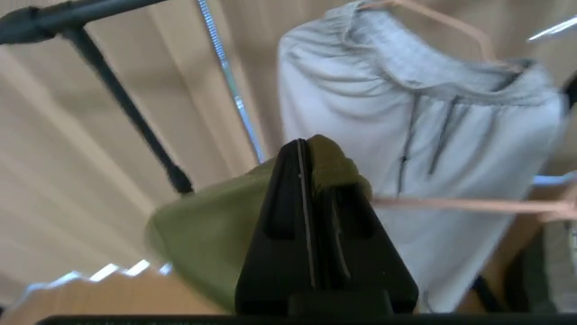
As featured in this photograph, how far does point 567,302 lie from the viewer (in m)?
0.652

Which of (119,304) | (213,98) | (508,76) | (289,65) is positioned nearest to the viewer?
(508,76)

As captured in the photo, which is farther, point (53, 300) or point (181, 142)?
point (53, 300)

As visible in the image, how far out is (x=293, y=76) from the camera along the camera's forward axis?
478mm

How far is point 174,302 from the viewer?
3.943 feet

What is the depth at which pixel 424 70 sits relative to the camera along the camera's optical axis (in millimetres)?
352

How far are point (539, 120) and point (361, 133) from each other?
0.766ft

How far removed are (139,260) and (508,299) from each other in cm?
142.8

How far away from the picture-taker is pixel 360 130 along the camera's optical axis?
491 millimetres

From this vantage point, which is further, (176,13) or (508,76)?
(176,13)

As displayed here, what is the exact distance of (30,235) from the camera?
1.026m

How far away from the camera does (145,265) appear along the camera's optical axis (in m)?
1.325

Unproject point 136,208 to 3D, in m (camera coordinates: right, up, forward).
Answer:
(-0.500, -0.153, 0.991)

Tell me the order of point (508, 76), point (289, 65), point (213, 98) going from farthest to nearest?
1. point (213, 98)
2. point (289, 65)
3. point (508, 76)

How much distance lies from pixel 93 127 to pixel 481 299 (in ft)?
4.231

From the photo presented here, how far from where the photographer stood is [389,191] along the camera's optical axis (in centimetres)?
51.1

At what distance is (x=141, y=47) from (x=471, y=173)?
614mm

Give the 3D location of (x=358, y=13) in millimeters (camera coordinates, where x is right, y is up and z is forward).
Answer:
(88, 177, 345)

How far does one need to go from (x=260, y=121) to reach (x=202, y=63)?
0.625 feet

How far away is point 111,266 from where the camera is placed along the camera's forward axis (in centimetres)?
129.9

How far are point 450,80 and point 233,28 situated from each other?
1.273ft

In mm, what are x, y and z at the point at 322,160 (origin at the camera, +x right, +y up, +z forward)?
(13, 1, 104)
